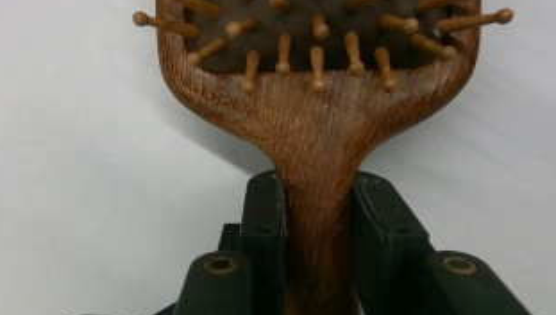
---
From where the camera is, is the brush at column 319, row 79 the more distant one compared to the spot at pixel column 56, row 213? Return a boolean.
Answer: false
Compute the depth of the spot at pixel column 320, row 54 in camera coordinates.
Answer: about 3.0 inches
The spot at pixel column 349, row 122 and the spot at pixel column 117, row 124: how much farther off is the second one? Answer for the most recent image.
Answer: about 1.8 inches
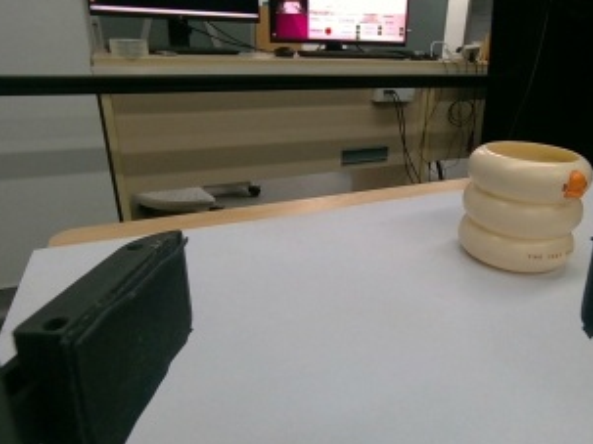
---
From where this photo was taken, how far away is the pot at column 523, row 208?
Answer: about 13.0 inches
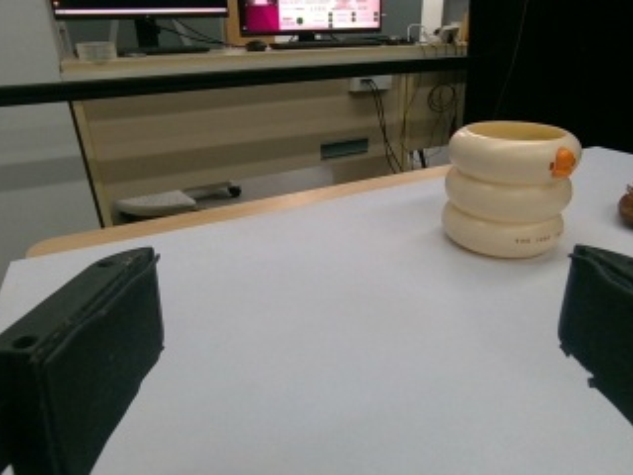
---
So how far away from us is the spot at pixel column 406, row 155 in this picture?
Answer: about 71.2 inches
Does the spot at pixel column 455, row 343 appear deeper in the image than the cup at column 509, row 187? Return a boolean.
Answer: false
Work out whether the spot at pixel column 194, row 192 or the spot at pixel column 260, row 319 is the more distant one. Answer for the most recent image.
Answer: the spot at pixel column 194, row 192
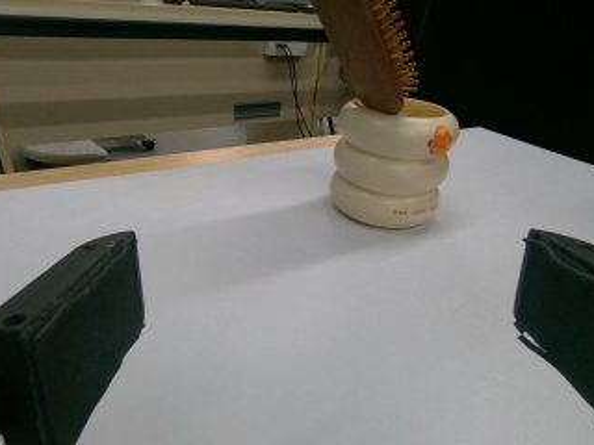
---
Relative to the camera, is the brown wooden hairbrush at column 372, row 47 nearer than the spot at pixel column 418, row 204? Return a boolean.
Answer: true
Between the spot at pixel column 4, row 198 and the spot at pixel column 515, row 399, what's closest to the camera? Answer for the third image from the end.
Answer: the spot at pixel column 515, row 399
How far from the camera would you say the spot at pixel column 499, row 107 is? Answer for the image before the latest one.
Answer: about 57.3 inches
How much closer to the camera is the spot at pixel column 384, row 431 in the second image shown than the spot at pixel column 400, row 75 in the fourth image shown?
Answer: 3.3 inches
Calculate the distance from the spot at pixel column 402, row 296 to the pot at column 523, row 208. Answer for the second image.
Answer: about 4.9 inches
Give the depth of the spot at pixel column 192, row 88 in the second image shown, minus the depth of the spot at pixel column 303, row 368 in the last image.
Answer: 34.4 inches
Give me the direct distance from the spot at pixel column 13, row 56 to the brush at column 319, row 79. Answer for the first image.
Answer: about 4.3 inches
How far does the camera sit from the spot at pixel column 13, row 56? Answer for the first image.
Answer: about 5.0 inches
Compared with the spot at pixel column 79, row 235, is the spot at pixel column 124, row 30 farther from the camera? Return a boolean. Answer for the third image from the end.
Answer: true
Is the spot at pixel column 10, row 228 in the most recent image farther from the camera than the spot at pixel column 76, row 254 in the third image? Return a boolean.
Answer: false
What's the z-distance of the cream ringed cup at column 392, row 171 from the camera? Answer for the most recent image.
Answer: about 13.1 inches
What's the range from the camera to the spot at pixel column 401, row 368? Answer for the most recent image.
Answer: about 8.8 inches
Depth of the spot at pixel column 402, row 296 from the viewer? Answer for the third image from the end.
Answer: about 12.9 inches
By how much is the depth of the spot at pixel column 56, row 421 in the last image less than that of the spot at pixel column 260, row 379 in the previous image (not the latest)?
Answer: 7.2 inches
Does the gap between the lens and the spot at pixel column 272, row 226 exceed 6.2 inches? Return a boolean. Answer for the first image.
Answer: false
